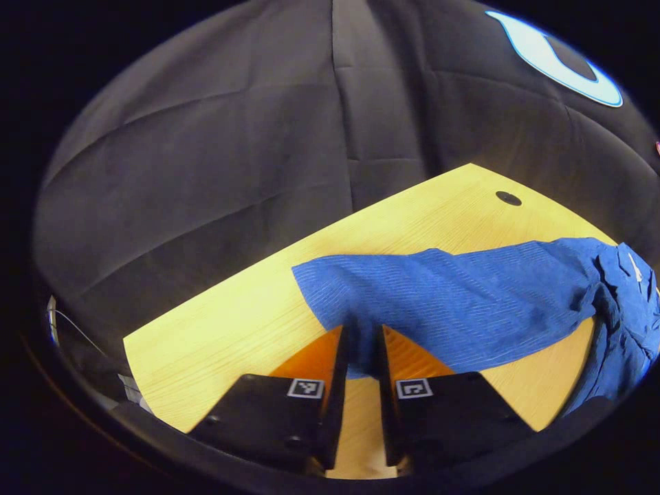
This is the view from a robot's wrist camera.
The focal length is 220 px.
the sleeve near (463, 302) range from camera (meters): 0.142
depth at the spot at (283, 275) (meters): 0.180
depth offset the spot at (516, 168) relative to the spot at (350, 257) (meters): 0.136
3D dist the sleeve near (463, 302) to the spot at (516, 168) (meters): 0.423
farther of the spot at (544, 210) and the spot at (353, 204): spot at (353, 204)
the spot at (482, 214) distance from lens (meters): 0.246
